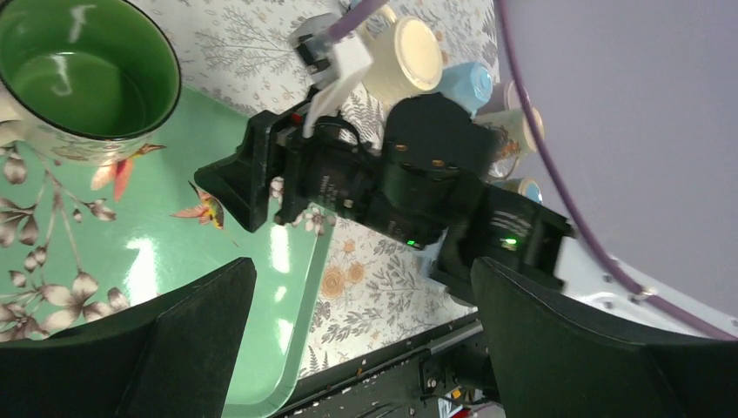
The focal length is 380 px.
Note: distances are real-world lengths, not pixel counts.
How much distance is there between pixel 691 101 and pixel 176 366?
84.6cm

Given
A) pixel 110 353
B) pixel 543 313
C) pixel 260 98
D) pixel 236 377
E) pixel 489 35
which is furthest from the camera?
pixel 489 35

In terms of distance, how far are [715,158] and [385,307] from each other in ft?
1.997

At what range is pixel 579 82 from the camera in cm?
76.4

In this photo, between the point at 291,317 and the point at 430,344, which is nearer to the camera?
the point at 291,317

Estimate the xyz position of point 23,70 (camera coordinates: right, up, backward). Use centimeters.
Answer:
(-27.2, 11.1, -29.1)

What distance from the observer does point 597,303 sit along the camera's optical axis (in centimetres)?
25.3

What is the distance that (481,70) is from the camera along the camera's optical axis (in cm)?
56.3

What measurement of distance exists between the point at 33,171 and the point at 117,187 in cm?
5.8

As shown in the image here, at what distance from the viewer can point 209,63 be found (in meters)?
0.401

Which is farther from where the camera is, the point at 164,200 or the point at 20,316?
the point at 164,200

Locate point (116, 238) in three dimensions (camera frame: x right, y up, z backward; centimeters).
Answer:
(-22.8, -2.2, -33.1)

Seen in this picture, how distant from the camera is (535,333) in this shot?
9.3 cm

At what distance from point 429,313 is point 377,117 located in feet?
1.072

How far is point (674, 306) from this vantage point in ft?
0.848

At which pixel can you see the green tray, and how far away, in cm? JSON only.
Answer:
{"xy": [174, 252], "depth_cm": 36.3}

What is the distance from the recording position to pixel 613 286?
10.15 inches

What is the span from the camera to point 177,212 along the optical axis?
0.367m
